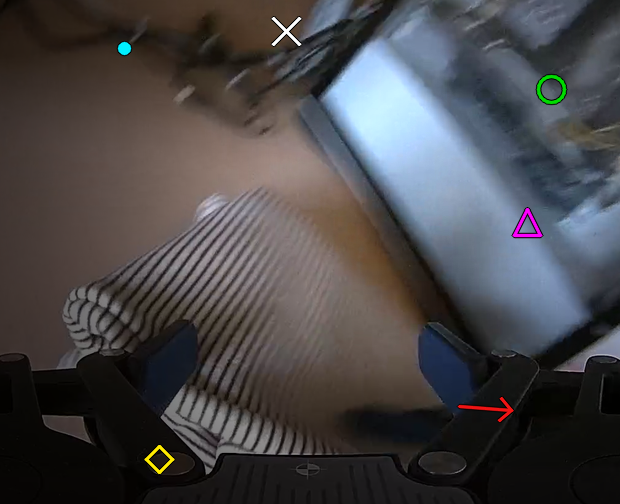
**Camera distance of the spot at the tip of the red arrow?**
73 millimetres

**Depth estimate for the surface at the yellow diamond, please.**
63 millimetres

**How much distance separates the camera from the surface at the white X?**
447 millimetres

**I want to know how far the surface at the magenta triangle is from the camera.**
325 millimetres

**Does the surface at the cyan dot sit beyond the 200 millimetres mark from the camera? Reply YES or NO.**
YES

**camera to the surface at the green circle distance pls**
315 millimetres

